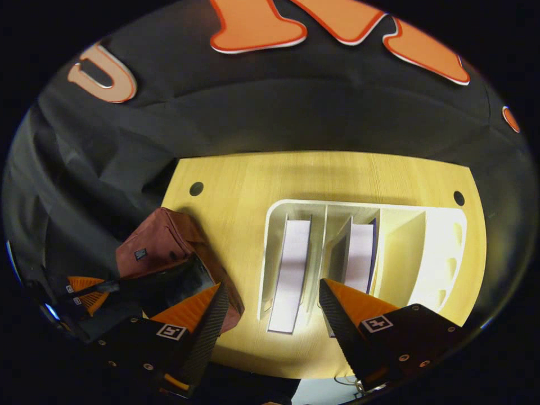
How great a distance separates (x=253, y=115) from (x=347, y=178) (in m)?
0.305

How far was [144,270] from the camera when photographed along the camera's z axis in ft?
1.187

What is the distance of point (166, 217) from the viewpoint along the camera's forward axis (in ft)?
1.279

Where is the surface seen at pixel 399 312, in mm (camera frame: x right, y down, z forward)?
(72, 67, 62)

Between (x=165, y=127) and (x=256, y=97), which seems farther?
(x=165, y=127)

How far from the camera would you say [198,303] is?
0.337 ft

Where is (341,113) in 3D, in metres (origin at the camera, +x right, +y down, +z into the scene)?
(0.131, -0.185, 0.280)

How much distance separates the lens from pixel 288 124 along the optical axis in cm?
34.7

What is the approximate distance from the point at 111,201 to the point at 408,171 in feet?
3.548

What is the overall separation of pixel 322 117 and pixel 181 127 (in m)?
0.313

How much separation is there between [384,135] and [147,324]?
19.11 inches

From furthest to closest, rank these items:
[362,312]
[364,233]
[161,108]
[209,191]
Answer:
[209,191] → [161,108] → [364,233] → [362,312]

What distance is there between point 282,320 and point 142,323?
14.1 cm

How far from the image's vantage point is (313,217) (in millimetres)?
298

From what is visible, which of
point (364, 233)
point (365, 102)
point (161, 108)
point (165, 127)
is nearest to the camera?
point (364, 233)

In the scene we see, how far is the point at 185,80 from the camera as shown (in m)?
0.208

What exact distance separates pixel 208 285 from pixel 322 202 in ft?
1.100

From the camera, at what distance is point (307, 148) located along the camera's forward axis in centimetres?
46.7

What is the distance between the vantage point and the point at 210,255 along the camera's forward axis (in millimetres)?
432

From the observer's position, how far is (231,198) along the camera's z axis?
1.660ft

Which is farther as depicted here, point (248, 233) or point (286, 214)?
point (248, 233)

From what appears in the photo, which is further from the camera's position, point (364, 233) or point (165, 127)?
point (165, 127)

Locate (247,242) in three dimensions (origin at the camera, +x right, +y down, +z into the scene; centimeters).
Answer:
(-5.7, 11.2, 44.3)
